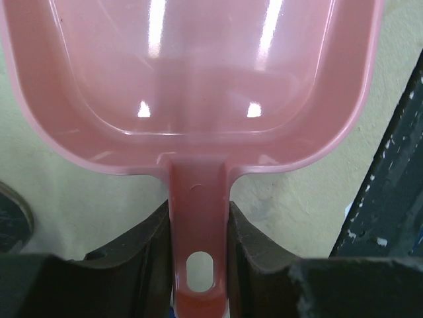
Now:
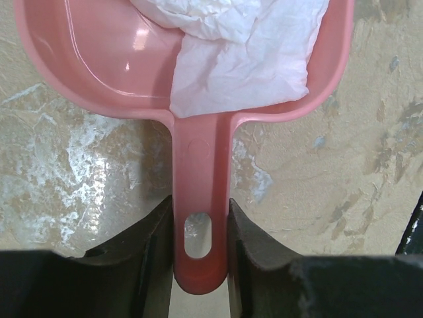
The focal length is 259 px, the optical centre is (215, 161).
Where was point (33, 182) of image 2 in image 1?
out of view
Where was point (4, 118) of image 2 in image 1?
out of view
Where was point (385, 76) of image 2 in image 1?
out of view
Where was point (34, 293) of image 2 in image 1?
on the gripper
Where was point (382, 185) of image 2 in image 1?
out of view
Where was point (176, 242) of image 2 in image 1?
on the gripper
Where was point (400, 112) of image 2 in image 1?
out of view
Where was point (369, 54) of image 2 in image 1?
out of view
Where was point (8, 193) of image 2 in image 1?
out of view
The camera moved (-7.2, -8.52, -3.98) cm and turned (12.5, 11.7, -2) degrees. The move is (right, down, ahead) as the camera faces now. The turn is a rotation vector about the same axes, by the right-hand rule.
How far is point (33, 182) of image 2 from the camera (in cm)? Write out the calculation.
Match in image 1: out of view, so can't triangulate
Depth ≈ 13.7 cm
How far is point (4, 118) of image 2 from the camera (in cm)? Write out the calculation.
Match in image 1: out of view, so can't triangulate
Depth ≈ 12.5 cm
